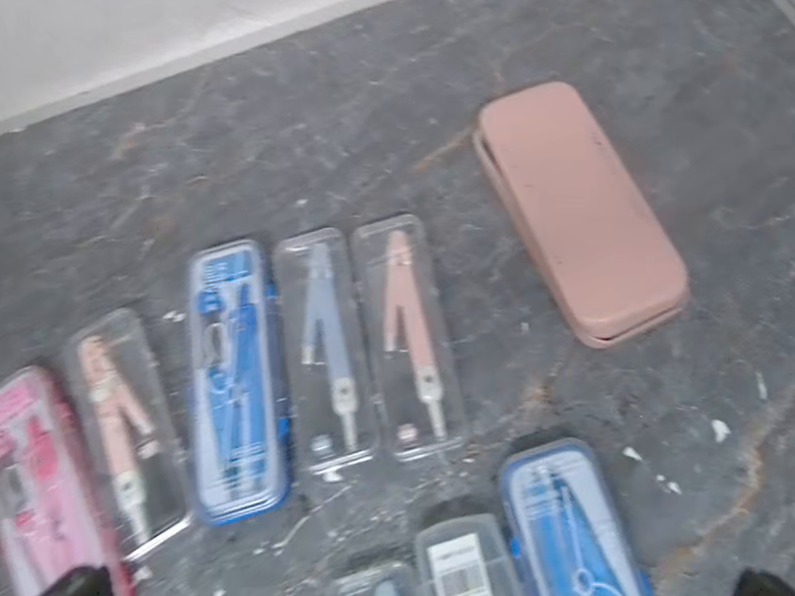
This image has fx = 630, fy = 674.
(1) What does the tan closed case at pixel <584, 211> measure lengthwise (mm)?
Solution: It's about 174mm long.
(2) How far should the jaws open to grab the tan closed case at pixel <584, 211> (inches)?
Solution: 3.0in
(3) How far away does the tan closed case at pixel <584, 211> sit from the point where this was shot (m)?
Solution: I'd estimate 0.382m.
